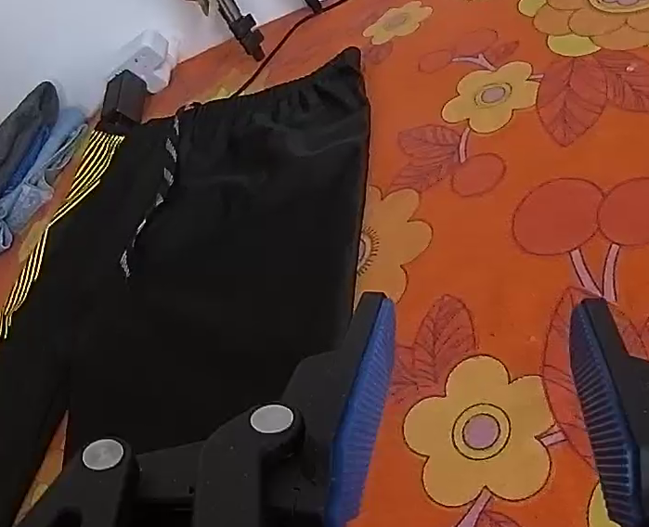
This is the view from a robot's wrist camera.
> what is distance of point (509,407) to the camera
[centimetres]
I'd estimate 22.8 cm.
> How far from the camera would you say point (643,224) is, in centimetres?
It's roughly 23.7 cm from the lens.
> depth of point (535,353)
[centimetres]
Roughly 23.4 cm.
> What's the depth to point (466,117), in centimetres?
It's 34.9 cm away.
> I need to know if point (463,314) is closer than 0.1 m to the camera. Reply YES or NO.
NO
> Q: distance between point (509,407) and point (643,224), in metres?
About 0.107 m apart.
